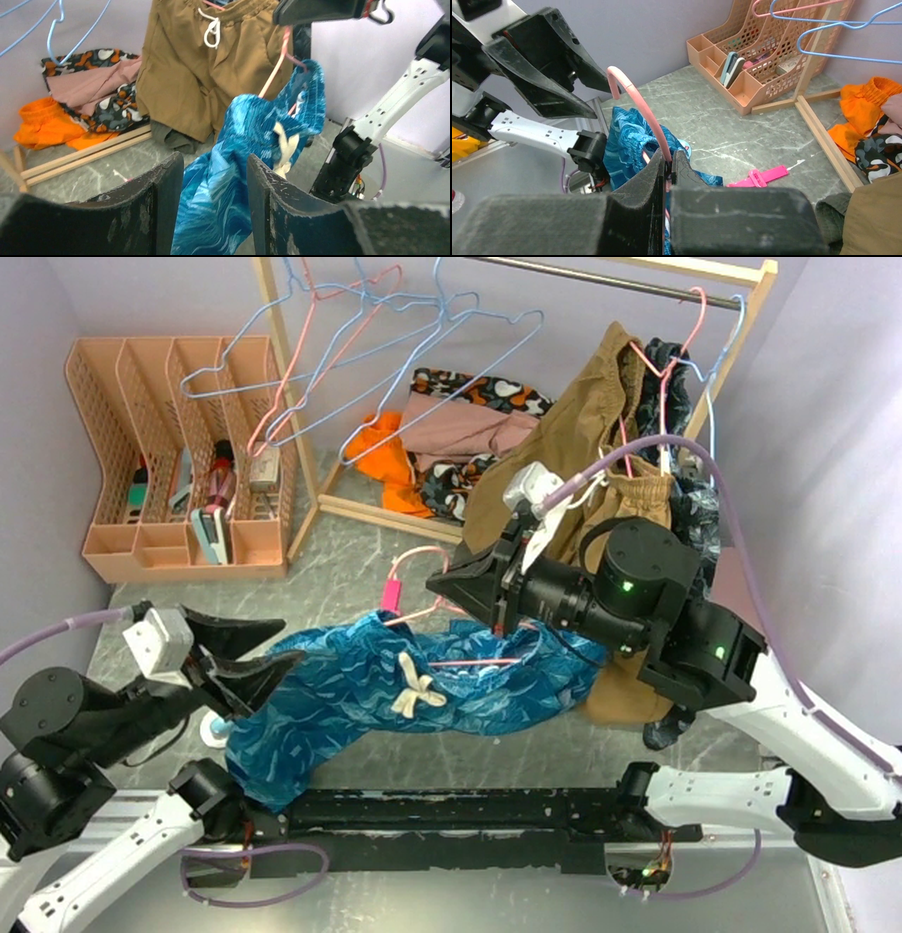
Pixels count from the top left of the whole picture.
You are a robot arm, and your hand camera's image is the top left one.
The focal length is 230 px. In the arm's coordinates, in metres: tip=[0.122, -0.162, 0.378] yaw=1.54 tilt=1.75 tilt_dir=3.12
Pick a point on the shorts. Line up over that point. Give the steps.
Shorts: pixel (255, 122)
Spot straight below the gripper: (210, 199)
Gap right in the picture ~ 0.036 m
Gap up in the picture ~ 0.063 m
Picture right, in the arm's axes = (cos(yaw), sin(yaw)) = (cos(1.54), sin(1.54)) = (0.031, 1.000)
Picture up, in the arm's axes = (-sin(yaw), cos(yaw)) = (-1.000, 0.031)
Move = gap right * picture right + gap up * picture up = 0.036 * (0.031, 1.000) + 0.063 * (-1.000, 0.031) = (-0.062, 0.038) m
Goal = tip + move = (0.122, -0.162) + (-0.062, 0.038) = (0.060, -0.124) m
Distance to move = sqrt((-0.062)**2 + 0.038**2) = 0.073 m
Lined up before moving (within 0.02 m)? 0.073 >= 0.02, so no
